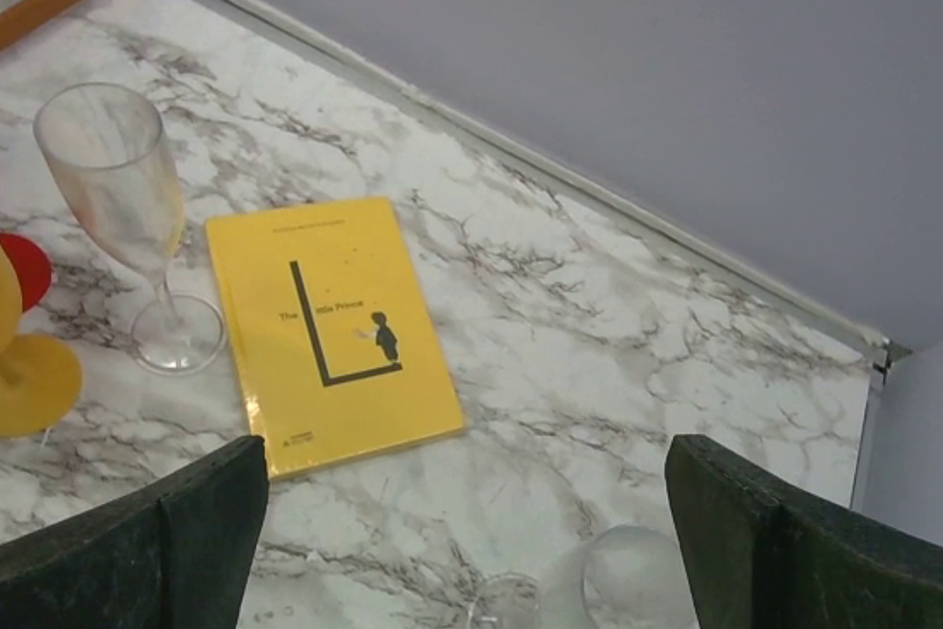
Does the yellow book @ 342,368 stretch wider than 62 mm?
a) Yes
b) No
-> a
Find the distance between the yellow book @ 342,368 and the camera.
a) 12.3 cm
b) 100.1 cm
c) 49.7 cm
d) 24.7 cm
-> c
